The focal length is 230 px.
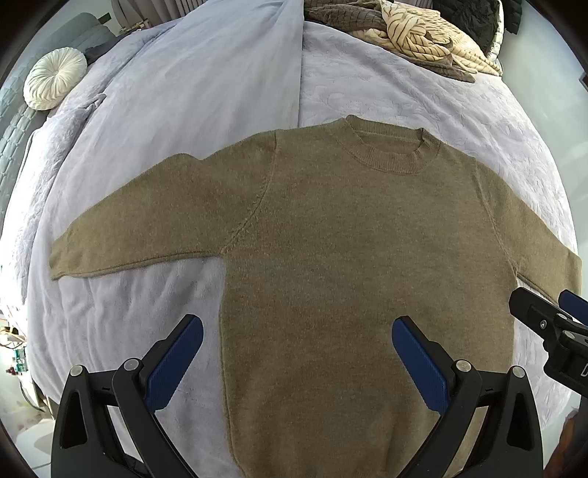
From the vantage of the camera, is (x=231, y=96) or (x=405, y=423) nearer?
(x=405, y=423)

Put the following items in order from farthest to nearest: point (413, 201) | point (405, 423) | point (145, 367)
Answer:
1. point (413, 201)
2. point (405, 423)
3. point (145, 367)

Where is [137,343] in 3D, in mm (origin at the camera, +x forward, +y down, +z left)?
(232, 127, 213)

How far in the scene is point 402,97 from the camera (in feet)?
0.995

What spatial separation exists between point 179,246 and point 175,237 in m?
0.014

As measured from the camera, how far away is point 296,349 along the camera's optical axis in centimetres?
22.2

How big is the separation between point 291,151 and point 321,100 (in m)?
0.127

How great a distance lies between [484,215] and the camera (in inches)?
10.09

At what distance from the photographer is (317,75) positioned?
1.084 ft

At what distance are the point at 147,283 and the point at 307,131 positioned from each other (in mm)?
304

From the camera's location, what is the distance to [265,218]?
10.33 inches

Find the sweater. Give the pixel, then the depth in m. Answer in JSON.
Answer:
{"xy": [331, 235], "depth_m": 0.256}

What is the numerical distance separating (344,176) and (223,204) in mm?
156

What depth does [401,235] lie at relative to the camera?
254 millimetres

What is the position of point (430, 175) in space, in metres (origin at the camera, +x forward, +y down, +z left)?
(0.274, -0.107, -0.196)

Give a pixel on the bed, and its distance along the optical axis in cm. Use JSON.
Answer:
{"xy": [368, 74], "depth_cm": 32.2}

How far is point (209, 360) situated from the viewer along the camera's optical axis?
0.736 ft

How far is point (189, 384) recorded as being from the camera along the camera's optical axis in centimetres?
21.7

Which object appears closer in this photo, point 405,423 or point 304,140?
point 405,423
